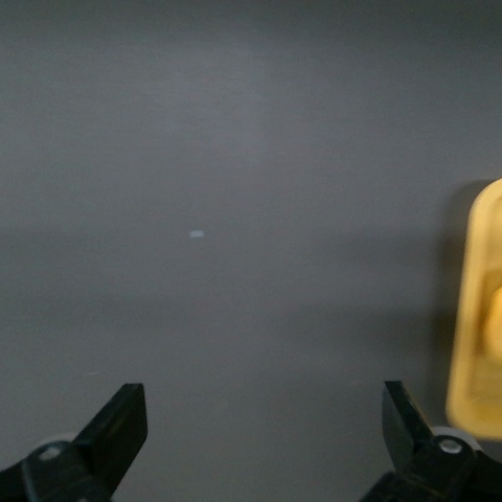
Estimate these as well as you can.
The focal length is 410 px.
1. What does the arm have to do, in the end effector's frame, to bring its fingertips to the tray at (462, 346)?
right: 17.7 cm, down: 4.6 cm, forward: 22.4 cm
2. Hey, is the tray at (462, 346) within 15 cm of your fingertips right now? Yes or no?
no
